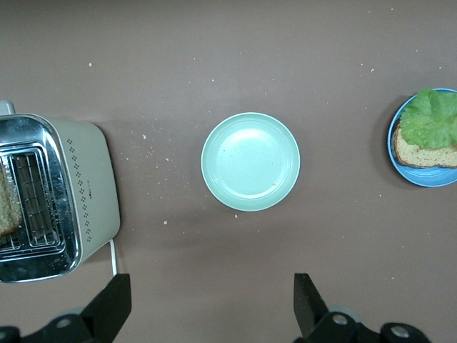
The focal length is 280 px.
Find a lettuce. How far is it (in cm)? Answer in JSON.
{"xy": [429, 117], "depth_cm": 54.0}
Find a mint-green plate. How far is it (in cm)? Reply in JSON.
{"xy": [251, 153], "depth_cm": 57.2}
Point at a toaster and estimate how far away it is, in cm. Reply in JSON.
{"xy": [58, 173], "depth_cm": 39.7}
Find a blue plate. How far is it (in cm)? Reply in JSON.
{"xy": [435, 176], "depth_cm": 57.6}
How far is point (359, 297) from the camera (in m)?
0.620
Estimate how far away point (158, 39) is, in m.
0.548
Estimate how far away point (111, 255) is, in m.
0.598
